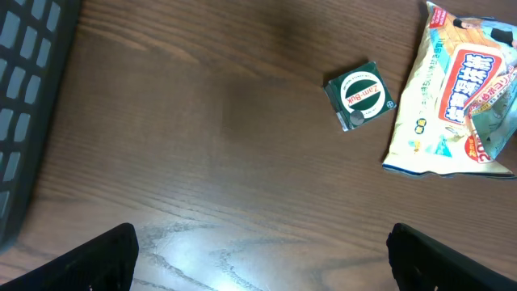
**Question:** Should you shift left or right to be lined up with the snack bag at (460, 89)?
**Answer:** The answer is right.

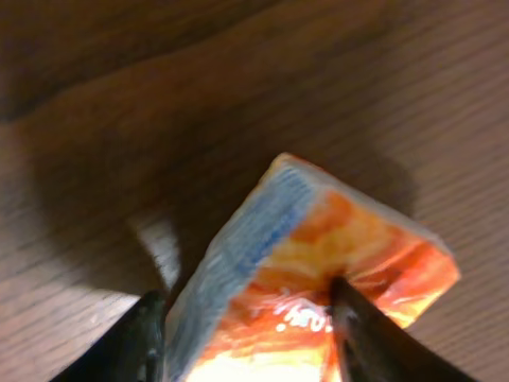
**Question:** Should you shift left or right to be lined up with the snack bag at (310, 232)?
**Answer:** The answer is right.

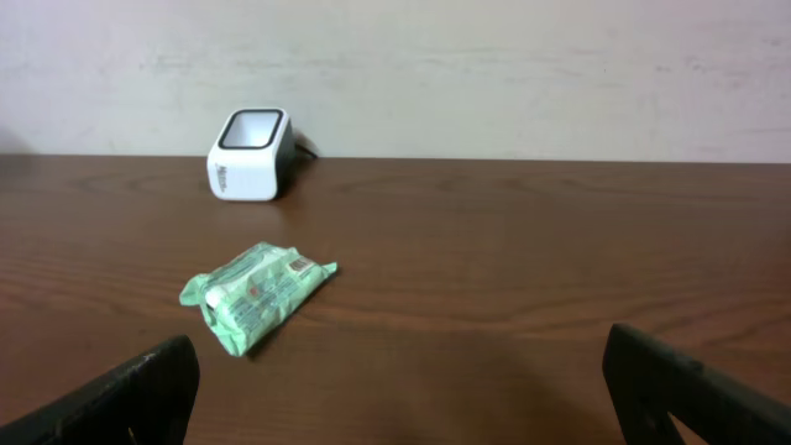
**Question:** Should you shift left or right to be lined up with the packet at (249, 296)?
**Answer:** The answer is left.

